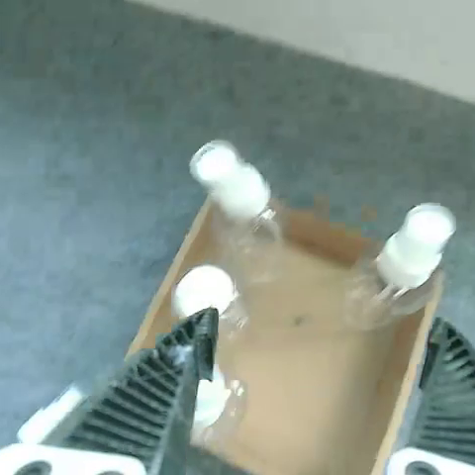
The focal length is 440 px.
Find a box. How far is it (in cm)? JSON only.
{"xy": [331, 386], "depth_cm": 28.7}
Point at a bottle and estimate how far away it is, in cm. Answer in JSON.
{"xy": [392, 281], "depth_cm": 21.2}
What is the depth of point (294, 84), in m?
0.370
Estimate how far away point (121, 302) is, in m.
0.309
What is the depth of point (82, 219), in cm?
33.1
